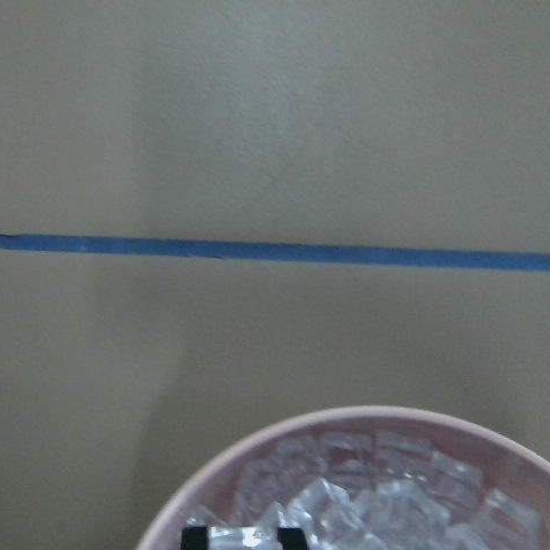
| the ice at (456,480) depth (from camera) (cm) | 22.5 |
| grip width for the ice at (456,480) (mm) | 22 |
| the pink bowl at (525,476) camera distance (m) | 0.200 |
